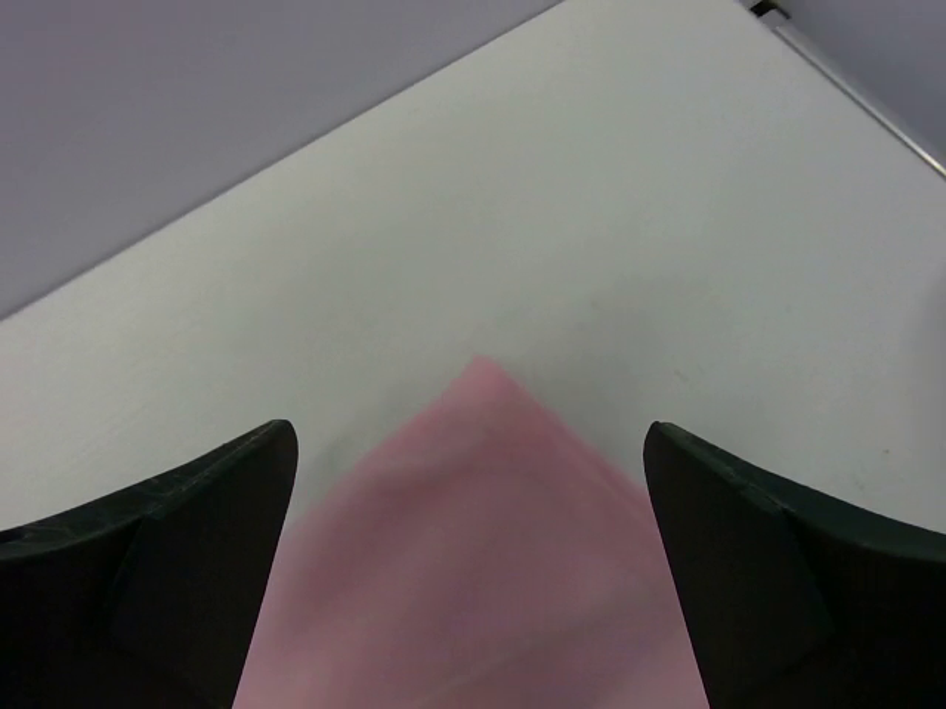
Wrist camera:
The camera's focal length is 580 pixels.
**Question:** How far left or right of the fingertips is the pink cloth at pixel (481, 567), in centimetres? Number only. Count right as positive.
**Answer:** +0.7

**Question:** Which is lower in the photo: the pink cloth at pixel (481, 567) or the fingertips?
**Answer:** the pink cloth at pixel (481, 567)

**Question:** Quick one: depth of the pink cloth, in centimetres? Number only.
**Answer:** 20.1

